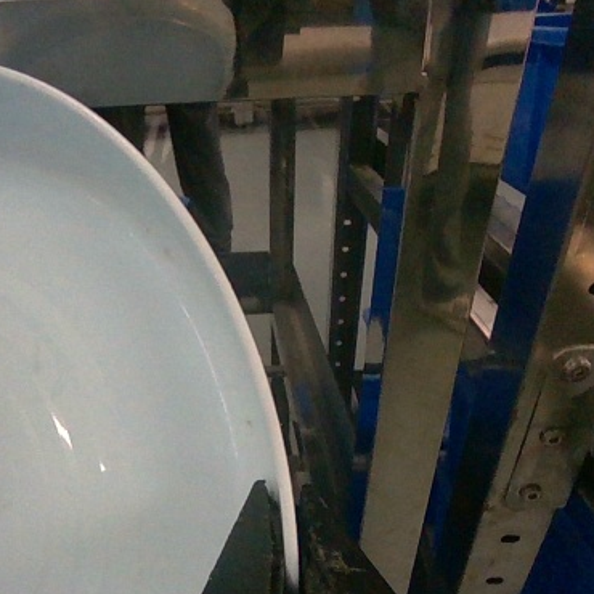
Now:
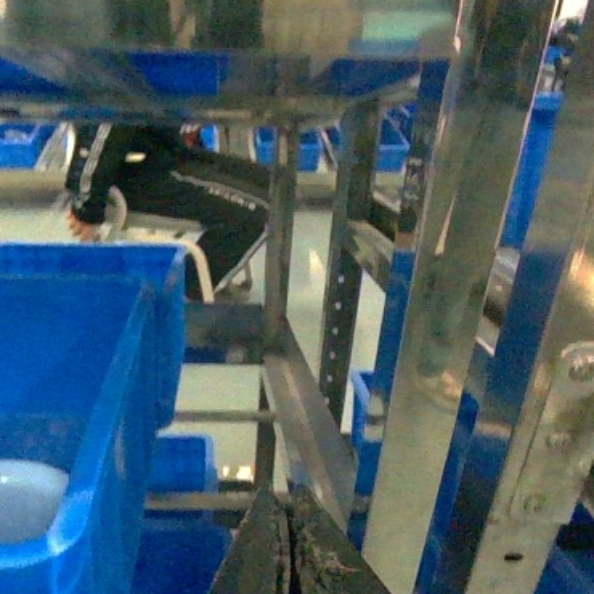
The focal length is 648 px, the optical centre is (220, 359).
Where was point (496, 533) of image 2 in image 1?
[493, 519]
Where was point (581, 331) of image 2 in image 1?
[574, 331]
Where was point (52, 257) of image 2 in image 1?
hidden
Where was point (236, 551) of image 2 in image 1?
on the gripper
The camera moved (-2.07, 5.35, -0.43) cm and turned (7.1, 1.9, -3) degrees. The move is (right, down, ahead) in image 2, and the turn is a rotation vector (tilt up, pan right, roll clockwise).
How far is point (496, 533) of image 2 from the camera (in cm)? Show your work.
Same point in image 1: (493, 519)
Lens distortion: small
With the camera's turn undone = (493, 519) rotated by (-7.1, -1.9, 3) degrees = (467, 619)
Disparity in y = 619 - 533 = 86 px
Pixels from centre = 619 - 359 = 260 px
Depth = (focal length × move down - pixels from centre × move ahead) / disparity = (648 × 5.35 - 260 × (-0.43)) / 86 = (3466.8 - (-111.8)) / 86 = 3578.6 / 86 = 41.6 cm
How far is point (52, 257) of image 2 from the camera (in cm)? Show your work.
Same point in image 1: hidden, so can't triangulate
Depth ≈ 107.3 cm
